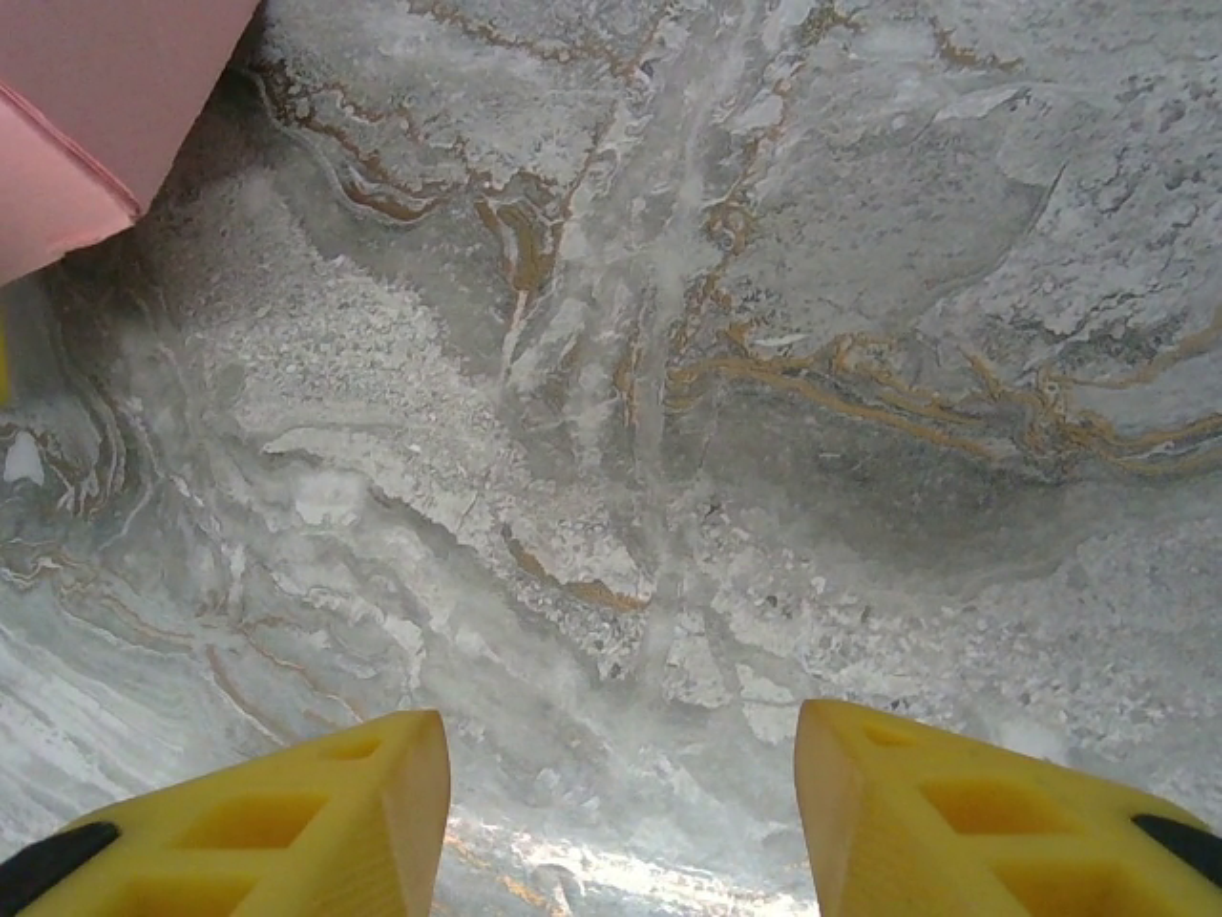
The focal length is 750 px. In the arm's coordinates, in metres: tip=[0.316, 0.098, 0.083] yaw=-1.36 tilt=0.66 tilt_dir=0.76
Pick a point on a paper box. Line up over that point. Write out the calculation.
Paper box: pixel (96, 115)
Going straight down, the gripper lands at: (743, 660)
Error right in the picture: about -0.119 m
Error up in the picture: about 0.118 m
Picture right, in the arm's axes = (cos(yaw), sin(yaw)) = (cos(-1.36), sin(-1.36)) = (0.209, -0.978)
Picture up, in the arm's axes = (-sin(yaw), cos(yaw)) = (0.978, 0.209)
Move = error right * picture right + error up * picture up = -0.119 * (0.209, -0.978) + 0.118 * (0.978, 0.209) = (0.091, 0.141) m
Target = tip + move = (0.316, 0.098) + (0.091, 0.141) = (0.407, 0.239) m
Length of the move = sqrt(0.091^2 + 0.141^2) = 0.168 m
Already lined up (within 0.02 m)? 0.168 >= 0.02, so no
